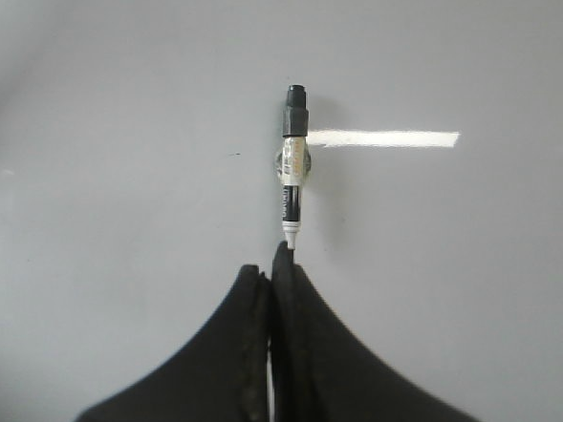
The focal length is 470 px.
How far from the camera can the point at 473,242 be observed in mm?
403

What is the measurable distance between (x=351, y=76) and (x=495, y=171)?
0.145 m

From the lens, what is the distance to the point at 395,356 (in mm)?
411

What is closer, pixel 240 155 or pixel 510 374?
pixel 240 155

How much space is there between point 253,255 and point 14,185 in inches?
8.03

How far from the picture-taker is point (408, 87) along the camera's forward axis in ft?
1.267

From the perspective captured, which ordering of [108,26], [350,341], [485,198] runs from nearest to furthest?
[350,341]
[108,26]
[485,198]

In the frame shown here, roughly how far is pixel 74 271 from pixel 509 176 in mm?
373

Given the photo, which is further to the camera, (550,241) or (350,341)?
(550,241)

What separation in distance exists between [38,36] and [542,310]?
1.555ft

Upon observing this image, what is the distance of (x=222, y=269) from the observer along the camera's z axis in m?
0.398

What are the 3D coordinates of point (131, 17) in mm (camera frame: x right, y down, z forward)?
(-120, -155, 370)

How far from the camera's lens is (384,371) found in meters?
0.075

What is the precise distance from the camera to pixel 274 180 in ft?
1.285

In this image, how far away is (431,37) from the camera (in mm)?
383

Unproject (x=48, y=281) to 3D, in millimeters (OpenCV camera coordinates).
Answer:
(-195, 59, 394)

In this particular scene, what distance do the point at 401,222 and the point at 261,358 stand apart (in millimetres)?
332

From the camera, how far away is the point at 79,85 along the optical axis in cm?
37.5

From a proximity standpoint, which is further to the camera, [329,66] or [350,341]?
[329,66]

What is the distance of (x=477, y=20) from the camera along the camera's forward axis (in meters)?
0.383

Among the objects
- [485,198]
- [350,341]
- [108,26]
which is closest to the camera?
[350,341]

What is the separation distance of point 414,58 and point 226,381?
36.9cm

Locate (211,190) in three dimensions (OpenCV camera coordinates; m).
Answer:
(-0.058, -0.017, 0.390)
